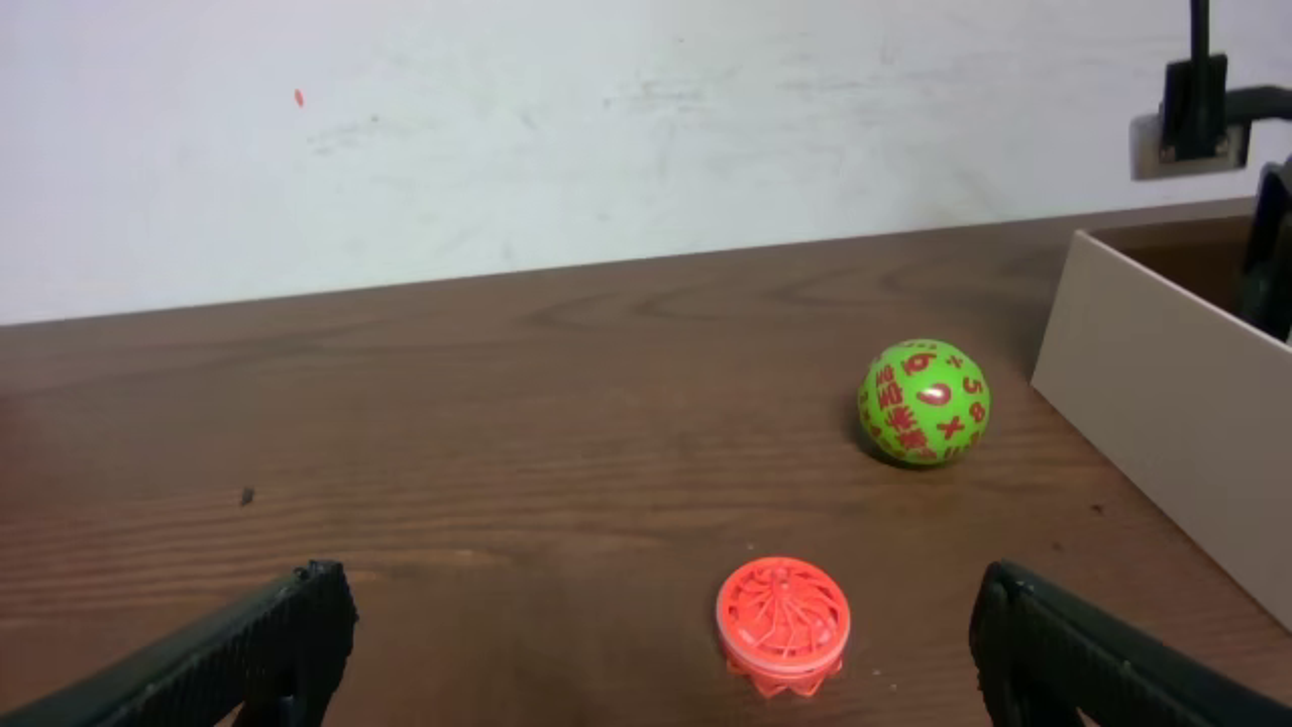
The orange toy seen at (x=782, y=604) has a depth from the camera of 260 mm.
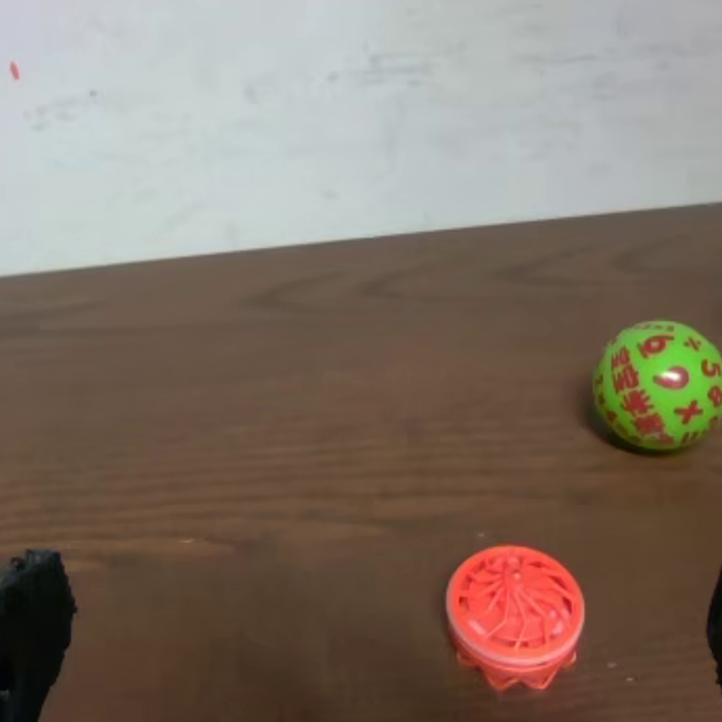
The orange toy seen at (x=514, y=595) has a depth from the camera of 259 mm.
